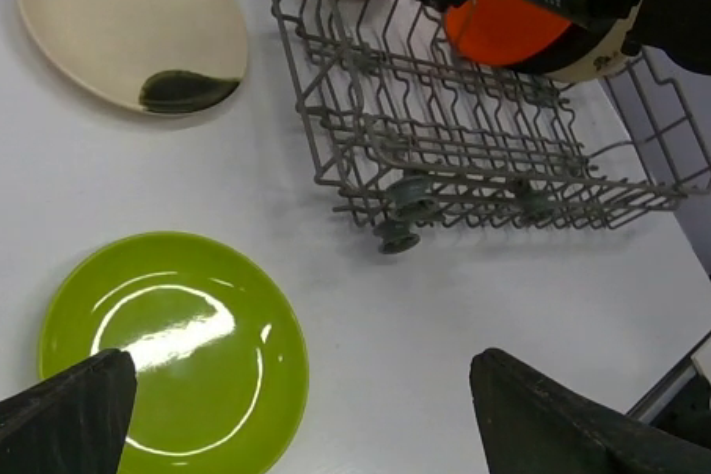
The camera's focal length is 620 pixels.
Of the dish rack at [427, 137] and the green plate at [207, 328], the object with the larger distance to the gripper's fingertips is the dish rack.
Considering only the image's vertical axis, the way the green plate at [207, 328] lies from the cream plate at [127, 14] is down.
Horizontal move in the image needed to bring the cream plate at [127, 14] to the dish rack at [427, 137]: right.
